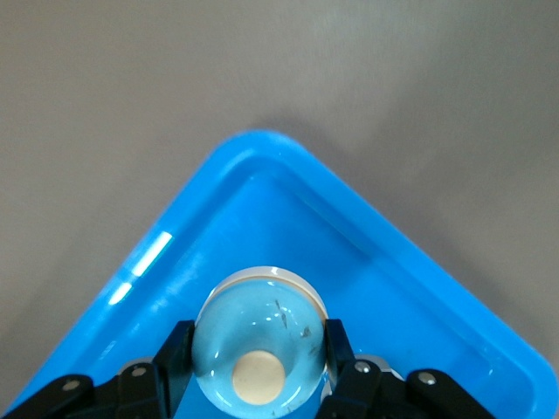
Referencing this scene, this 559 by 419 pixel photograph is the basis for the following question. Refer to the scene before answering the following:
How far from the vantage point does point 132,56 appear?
8.51 inches

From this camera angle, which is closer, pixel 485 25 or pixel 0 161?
pixel 485 25

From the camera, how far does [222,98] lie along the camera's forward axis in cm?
21.8

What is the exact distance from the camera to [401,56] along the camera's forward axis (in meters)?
0.210

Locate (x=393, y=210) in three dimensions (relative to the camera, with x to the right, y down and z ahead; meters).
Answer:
(0.075, 0.000, 0.225)

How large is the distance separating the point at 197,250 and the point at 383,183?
0.132 metres

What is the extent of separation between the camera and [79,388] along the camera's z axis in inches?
3.99

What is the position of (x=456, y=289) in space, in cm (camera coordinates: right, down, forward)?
(10.4, 4.7, 19.9)

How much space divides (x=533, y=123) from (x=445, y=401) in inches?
7.80

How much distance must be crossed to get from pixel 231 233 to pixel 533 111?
0.208m

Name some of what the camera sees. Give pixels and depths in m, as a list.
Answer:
- tray floor [419,288]: 0.208 m

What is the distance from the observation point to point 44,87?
0.727 ft

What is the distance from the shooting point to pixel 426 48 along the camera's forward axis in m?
0.209

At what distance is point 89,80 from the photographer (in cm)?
21.9

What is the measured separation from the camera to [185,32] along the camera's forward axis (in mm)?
213

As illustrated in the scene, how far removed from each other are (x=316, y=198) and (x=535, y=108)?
0.151m

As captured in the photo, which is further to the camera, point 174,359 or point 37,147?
point 37,147

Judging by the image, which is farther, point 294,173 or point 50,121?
point 50,121
